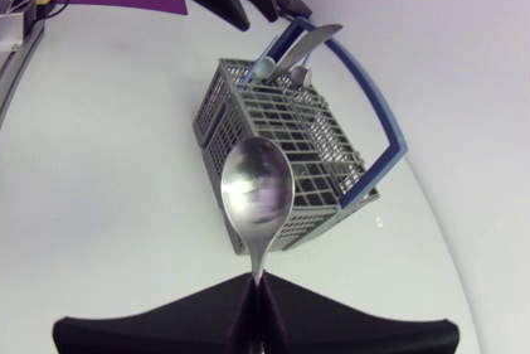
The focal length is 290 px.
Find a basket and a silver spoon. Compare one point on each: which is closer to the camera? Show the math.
Basket: at (276, 111), depth ~ 30.8 cm
Silver spoon: at (265, 219), depth ~ 10.6 cm
Compare the depths: 10.6 < 30.8
Closer to the camera: silver spoon
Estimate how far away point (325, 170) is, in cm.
29.4
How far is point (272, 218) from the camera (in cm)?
10.6
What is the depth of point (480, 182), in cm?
54.3
